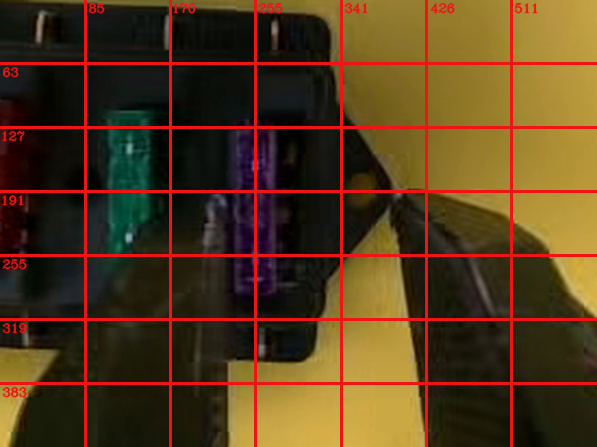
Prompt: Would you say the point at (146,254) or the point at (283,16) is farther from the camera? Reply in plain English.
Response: The point at (283,16) is farther.

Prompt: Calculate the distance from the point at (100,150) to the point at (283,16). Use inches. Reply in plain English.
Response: 1.3 inches or so.

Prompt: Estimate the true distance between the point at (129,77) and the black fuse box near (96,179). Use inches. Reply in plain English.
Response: roughly 0.6 inches

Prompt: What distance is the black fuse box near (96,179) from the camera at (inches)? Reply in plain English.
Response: Around 4.5 inches.

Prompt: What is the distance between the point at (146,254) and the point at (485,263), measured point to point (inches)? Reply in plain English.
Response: Somewhere around 1.2 inches.

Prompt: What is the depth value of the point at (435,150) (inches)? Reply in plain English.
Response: Its depth is about 5.1 inches.

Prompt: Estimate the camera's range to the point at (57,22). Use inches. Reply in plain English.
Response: The depth is 4.6 inches.

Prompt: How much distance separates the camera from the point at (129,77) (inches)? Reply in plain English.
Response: Roughly 4.5 inches.

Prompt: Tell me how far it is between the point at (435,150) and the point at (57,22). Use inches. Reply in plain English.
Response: Best guess: 2.3 inches.

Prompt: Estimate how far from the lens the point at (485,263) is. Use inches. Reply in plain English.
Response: It's roughly 3.0 inches from the lens.

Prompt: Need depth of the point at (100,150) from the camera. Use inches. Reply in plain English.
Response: 4.5 inches or so.

